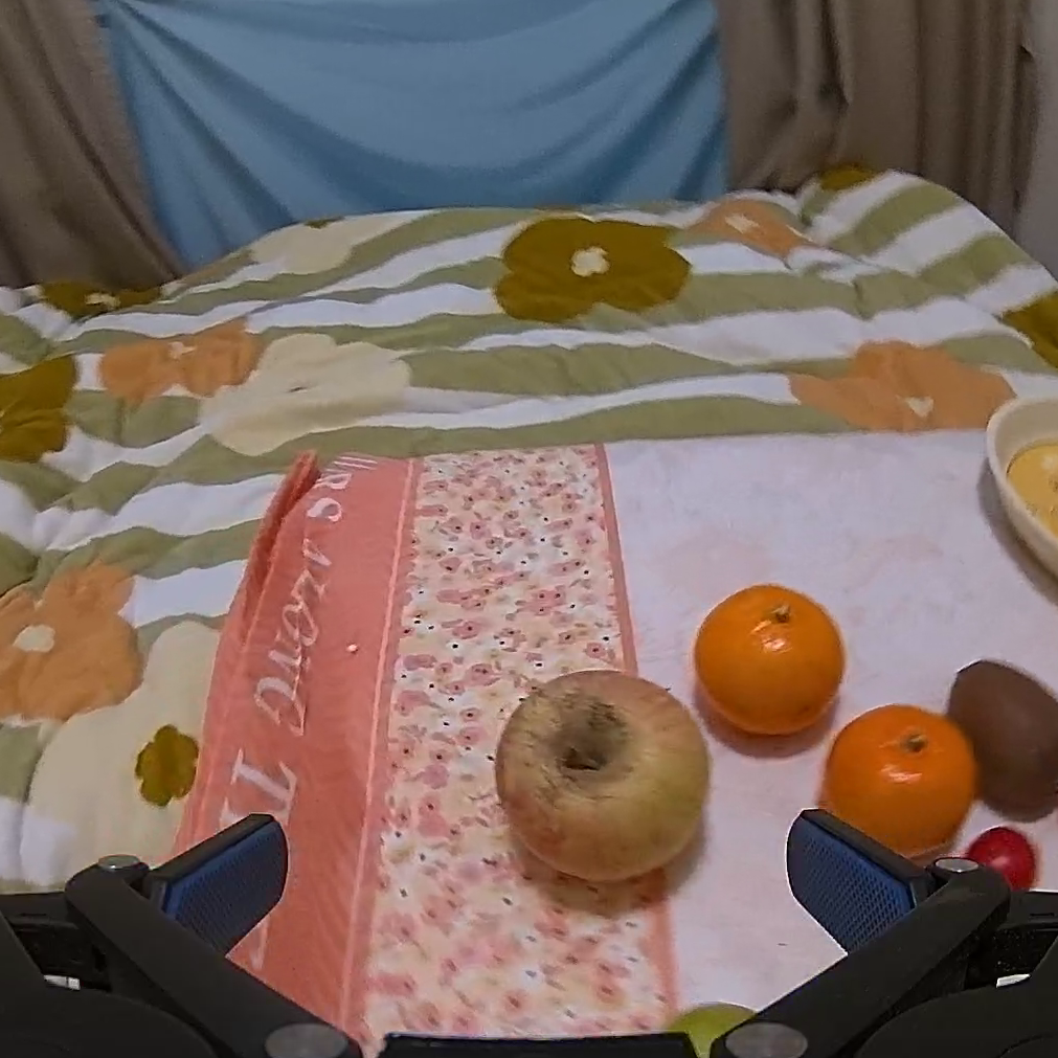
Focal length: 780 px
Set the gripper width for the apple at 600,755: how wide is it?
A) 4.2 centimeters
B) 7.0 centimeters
B
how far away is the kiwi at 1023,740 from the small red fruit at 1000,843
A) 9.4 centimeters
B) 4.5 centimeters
B
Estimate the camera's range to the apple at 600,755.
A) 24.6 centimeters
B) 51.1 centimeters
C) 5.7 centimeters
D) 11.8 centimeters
A
